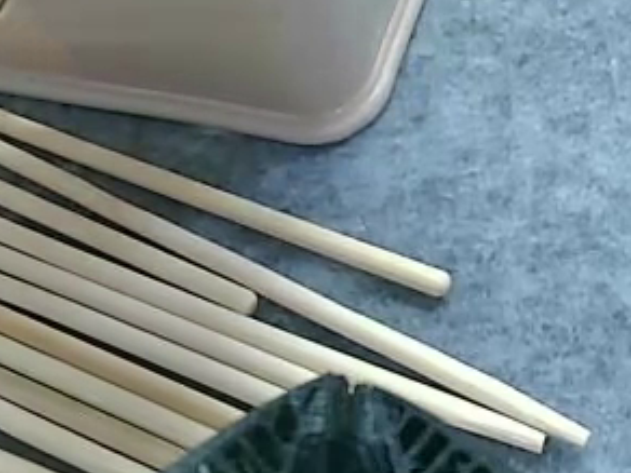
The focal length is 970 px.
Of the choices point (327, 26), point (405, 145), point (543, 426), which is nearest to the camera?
point (543, 426)

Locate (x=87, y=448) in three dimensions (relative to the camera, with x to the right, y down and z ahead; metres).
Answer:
(-0.045, 0.042, 0.200)

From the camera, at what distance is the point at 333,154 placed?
0.749 ft

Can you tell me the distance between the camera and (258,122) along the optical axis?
231 millimetres

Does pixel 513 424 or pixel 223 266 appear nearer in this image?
pixel 513 424

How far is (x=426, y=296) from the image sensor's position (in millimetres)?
205

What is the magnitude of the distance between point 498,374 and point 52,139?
0.400 ft

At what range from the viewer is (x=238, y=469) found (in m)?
0.110

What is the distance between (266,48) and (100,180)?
0.056 m

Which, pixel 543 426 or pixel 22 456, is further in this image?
pixel 22 456

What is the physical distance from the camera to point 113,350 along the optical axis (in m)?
0.214

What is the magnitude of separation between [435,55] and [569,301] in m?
0.074

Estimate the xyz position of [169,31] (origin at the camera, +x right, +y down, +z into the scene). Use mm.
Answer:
(-31, -44, 214)

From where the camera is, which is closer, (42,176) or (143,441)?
(143,441)

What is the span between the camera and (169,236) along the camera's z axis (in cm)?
22.2

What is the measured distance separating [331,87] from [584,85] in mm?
60

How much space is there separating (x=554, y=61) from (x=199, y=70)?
8.4 cm

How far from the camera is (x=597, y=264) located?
0.200 meters

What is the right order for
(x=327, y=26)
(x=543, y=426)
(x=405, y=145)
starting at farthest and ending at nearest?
(x=405, y=145), (x=327, y=26), (x=543, y=426)

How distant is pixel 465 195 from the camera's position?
0.706ft

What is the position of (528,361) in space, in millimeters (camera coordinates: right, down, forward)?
(43, 25, 193)

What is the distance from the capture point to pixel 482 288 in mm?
203

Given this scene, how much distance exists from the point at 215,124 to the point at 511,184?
0.239 ft
